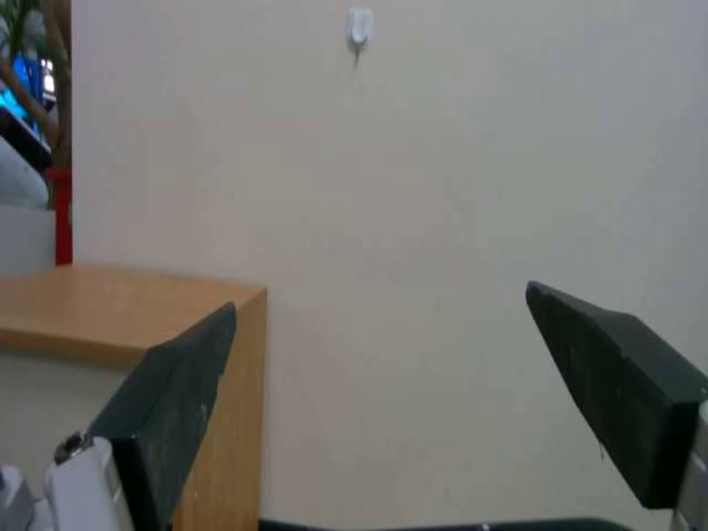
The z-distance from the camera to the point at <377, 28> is 25 in.
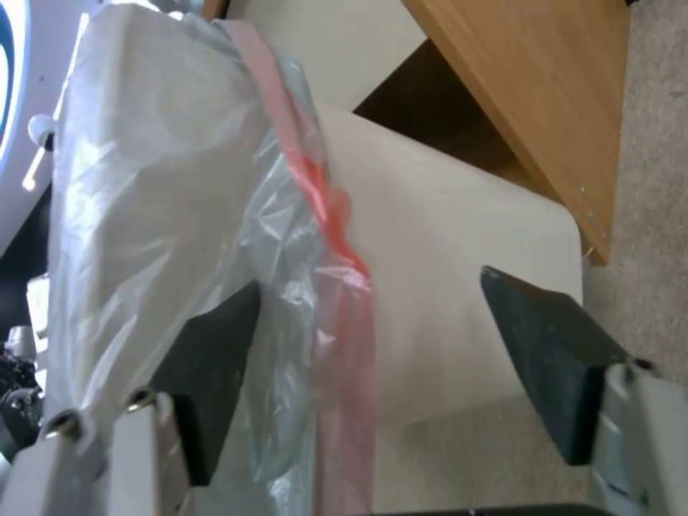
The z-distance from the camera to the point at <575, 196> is 15 in.
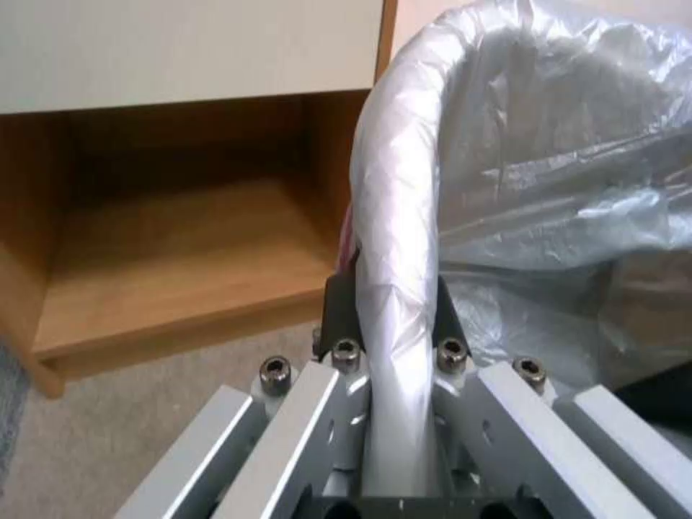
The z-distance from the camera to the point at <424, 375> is 4 in.
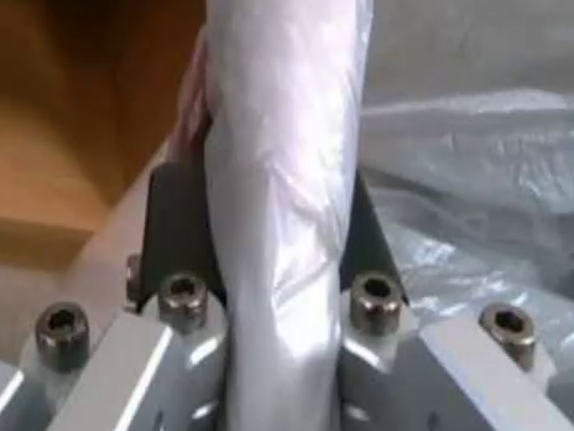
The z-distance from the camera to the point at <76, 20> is 21 in.
